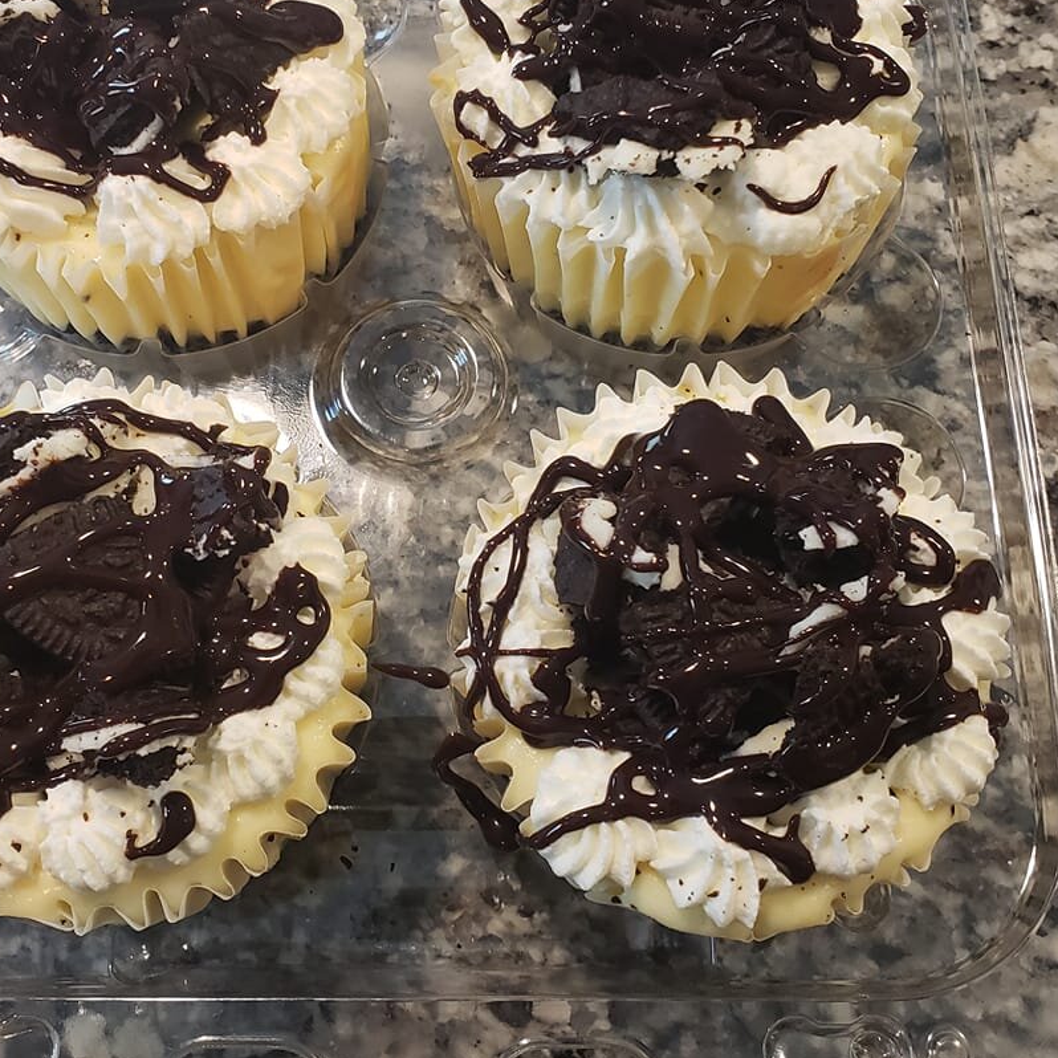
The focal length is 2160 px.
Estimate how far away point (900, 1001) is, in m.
0.275
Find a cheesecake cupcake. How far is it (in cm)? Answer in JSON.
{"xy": [92, 654], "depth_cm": 26.1}
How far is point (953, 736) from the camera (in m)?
0.265
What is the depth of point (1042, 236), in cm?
33.9
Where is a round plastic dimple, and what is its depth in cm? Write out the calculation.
Pixel: (412, 381)
Edge pixels: (313, 393), (508, 369)
Size in pixels = sqrt((508 - 313)^2 + (393 - 369)^2) = 196 px
Actual size ≈ 2.9 cm
Depth = focal length * actual size / size in pixels = 2160 * 2.9 / 196 = 32.0 cm
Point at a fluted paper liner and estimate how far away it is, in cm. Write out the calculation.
Pixel: (650, 881)
Edge pixels: (581, 416), (786, 932)
Size in pixels = sqrt((786 - 581)^2 + (932 - 416)^2) = 555 px
Actual size ≈ 6.8 cm
Depth = focal length * actual size / size in pixels = 2160 * 6.8 / 555 = 26.5 cm
